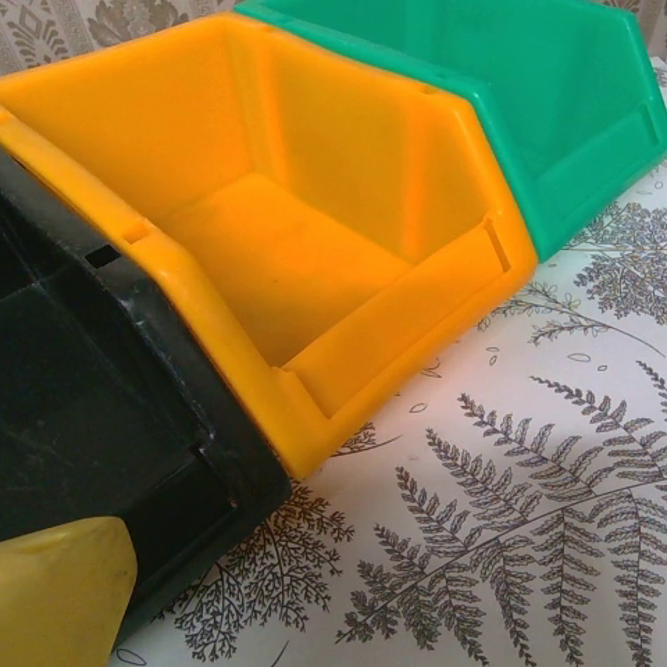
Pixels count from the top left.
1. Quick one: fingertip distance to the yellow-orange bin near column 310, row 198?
21 centimetres
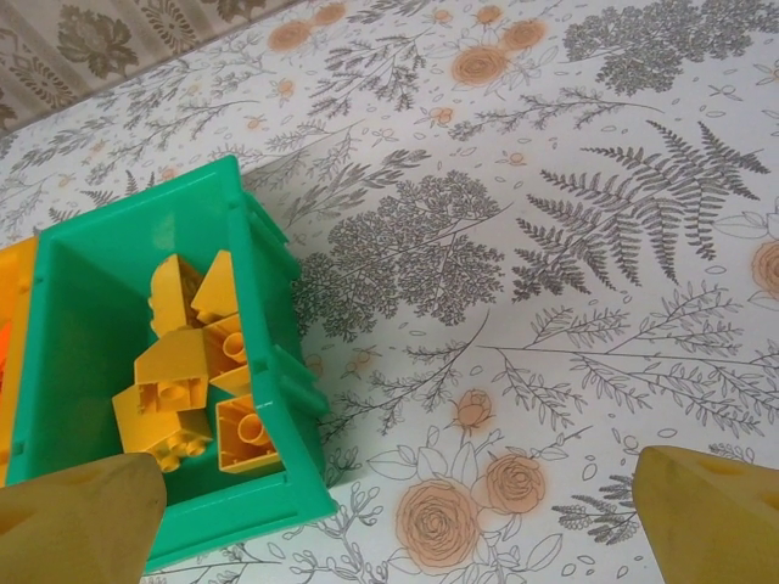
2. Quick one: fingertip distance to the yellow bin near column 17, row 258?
27 centimetres
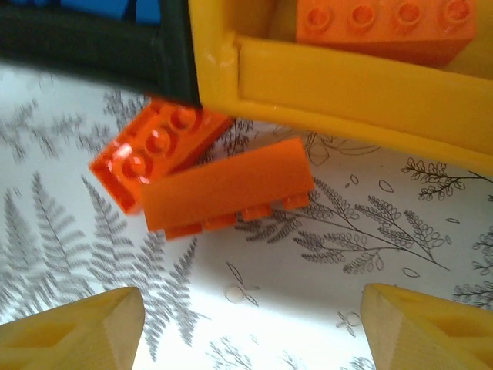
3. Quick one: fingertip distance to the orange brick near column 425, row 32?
11 centimetres
